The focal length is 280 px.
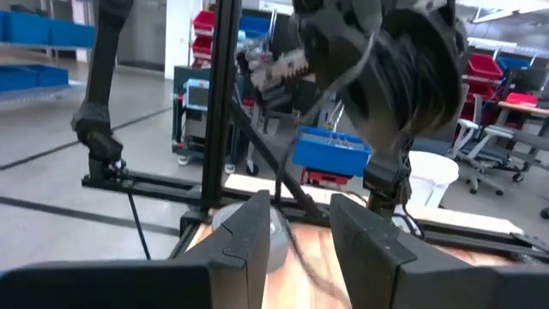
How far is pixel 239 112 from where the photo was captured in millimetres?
513

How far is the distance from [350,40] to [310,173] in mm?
1932

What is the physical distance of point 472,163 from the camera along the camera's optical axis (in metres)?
3.113

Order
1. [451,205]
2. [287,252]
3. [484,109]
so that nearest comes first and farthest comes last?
[287,252] → [451,205] → [484,109]

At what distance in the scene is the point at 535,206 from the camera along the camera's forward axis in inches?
113.32

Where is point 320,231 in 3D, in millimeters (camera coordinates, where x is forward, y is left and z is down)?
(564, -91, 152)

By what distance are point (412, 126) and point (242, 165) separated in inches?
98.79

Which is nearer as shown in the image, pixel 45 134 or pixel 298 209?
pixel 298 209

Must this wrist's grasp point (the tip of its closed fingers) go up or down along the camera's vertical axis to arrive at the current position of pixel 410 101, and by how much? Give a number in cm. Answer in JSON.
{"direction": "up", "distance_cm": 4.2}

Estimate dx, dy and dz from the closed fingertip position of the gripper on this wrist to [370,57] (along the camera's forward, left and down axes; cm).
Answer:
(1.5, -3.2, -6.3)

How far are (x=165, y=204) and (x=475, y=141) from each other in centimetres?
329.4

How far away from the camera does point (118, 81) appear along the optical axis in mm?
5268

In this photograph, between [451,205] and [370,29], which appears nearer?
[370,29]

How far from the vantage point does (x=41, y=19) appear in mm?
2798

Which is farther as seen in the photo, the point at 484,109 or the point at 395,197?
the point at 484,109

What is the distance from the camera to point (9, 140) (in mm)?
2483

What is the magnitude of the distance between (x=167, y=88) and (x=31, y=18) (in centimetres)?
262.7

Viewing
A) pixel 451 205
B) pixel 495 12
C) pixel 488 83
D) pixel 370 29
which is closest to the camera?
pixel 370 29

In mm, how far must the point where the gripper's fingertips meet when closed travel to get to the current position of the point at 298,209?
507

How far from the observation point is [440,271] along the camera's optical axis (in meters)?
0.047

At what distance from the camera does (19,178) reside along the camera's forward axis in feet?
6.353

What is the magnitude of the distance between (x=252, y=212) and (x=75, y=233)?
6.048ft

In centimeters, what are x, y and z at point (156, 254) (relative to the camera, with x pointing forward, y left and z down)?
(145.6, 62.8, 51.7)

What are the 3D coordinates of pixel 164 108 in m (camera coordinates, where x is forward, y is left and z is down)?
(4.217, 1.698, -0.726)

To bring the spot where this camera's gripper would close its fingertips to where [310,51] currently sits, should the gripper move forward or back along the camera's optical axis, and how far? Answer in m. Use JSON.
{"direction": "forward", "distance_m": 0.106}

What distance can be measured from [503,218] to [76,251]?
3305 mm

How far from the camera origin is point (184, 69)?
2257mm
